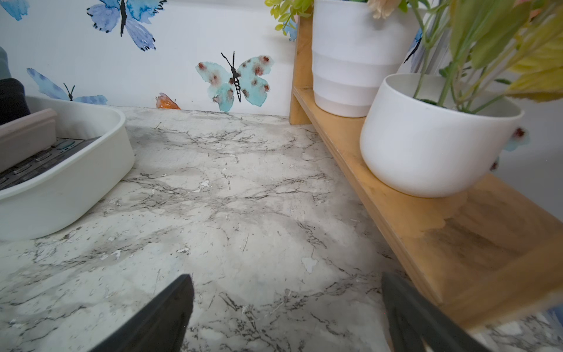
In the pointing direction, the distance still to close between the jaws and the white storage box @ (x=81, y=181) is 11.0 cm.
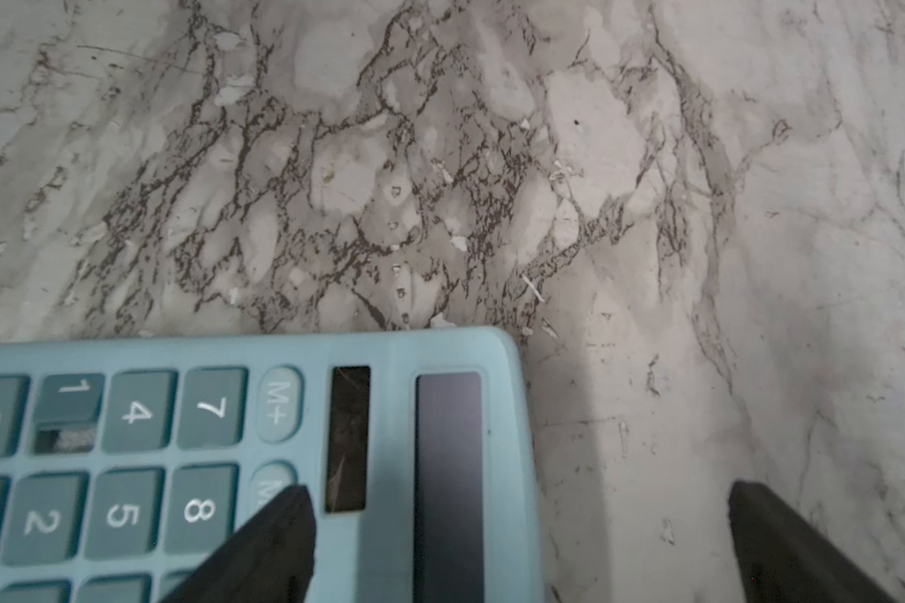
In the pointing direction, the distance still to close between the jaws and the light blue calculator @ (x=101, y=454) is 1.4 cm.
